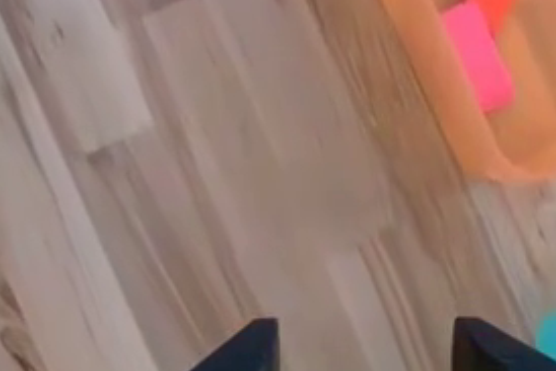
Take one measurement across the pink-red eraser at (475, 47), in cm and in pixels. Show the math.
Real span ≈ 5.0 cm
Edge pixels: (458, 7), (502, 105)
Span in the image = √((502 − 458)² + (105 − 7)²) = 107 px
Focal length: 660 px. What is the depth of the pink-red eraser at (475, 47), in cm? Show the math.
Depth = focal length × real span ÷ span in the image = 660 × 5.0 ÷ 107 = 30.8 cm
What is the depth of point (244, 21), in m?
0.309
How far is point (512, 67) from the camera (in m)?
0.319
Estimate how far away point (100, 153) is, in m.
0.300
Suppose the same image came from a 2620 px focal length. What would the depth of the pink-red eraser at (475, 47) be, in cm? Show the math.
Depth = focal length × real span ÷ span in the image = 2620 × 5.0 ÷ 107 = 122.4 cm
